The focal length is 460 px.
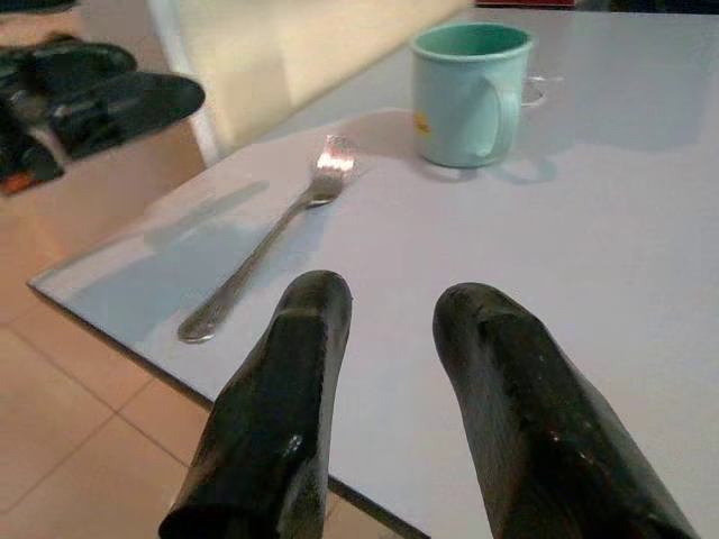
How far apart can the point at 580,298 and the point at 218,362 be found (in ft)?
0.608

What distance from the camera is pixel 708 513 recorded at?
153mm

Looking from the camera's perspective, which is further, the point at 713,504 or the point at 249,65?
the point at 249,65

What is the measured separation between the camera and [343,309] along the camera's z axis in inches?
3.73

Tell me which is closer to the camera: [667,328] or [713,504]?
[713,504]

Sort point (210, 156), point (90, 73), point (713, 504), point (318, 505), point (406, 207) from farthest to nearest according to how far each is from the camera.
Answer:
point (210, 156) → point (406, 207) → point (90, 73) → point (713, 504) → point (318, 505)

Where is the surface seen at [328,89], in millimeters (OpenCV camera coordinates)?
(-29, -188, 492)

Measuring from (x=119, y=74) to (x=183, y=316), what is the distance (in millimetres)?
124

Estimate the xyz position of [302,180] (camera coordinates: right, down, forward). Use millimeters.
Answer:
(-41, -64, 350)

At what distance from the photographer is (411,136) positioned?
38.4 cm

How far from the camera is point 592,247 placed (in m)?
0.259

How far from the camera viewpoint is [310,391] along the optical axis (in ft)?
0.199

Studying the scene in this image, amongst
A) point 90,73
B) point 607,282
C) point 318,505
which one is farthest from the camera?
point 607,282

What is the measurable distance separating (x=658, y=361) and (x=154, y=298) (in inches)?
10.29

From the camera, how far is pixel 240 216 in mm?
322

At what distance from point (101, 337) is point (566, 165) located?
323 millimetres

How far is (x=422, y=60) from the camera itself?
300 millimetres

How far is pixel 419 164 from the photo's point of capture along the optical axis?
34.8cm

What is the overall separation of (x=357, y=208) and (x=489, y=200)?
0.088 metres

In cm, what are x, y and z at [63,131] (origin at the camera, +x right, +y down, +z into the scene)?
(-11.0, -4.9, 17.2)

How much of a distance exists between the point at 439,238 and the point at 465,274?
3.5 centimetres

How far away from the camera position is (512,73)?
0.958ft

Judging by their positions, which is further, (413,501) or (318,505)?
(413,501)
